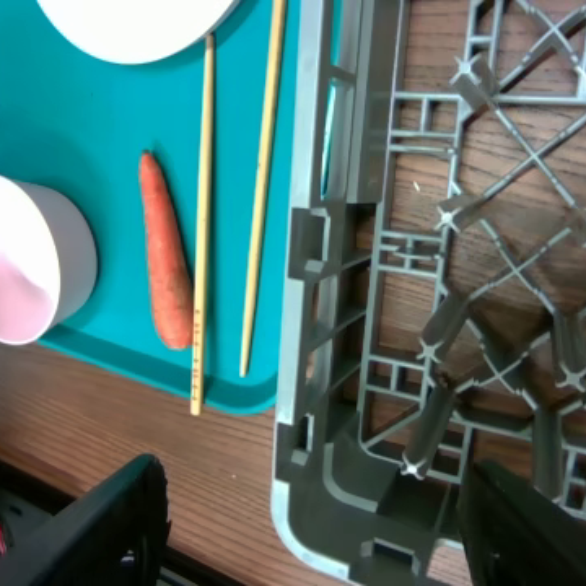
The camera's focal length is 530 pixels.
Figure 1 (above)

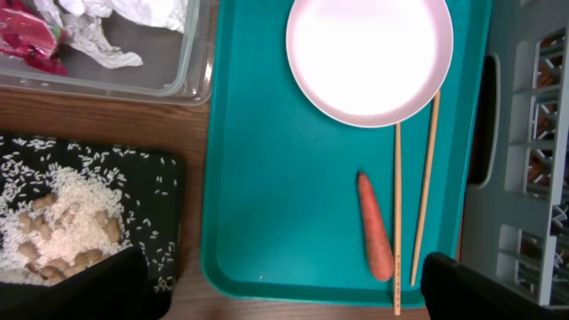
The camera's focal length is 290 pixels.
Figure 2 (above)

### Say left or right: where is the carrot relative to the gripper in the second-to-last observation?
Left.

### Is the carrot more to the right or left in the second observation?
Right.

